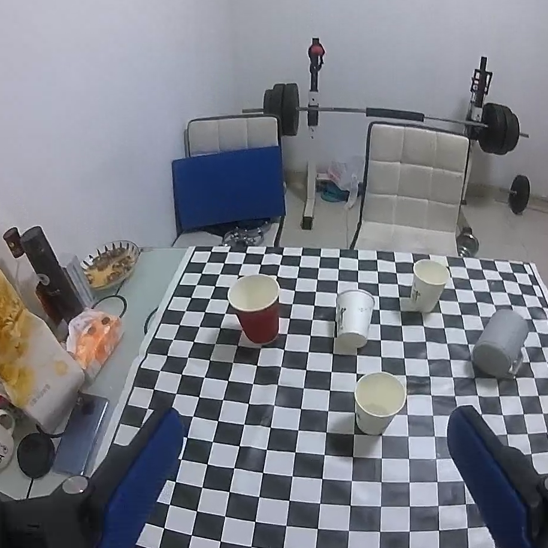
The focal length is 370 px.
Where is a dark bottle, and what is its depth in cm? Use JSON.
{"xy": [50, 277], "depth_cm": 58.4}
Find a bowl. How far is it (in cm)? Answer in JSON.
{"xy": [109, 261], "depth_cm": 85.2}
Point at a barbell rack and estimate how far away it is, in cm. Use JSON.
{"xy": [388, 114], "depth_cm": 188.9}
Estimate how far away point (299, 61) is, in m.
1.986
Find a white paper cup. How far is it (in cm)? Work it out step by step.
Pixel: (353, 319)
Opposite edges: (347, 345), (358, 289)
Size in pixels = √((358 - 347)² + (345 - 289)²) = 57 px
Actual size ≈ 10.7 cm
Depth = focal length × actual size / size in pixels = 370 × 10.7 / 57 = 69.5 cm
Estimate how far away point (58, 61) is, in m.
0.574
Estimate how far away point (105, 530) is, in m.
0.066
